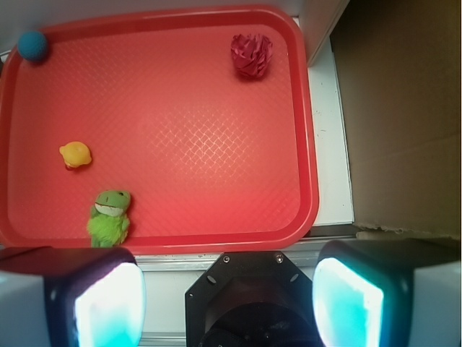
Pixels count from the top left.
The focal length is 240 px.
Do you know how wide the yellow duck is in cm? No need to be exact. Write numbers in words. three centimetres
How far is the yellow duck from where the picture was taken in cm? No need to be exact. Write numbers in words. thirty centimetres
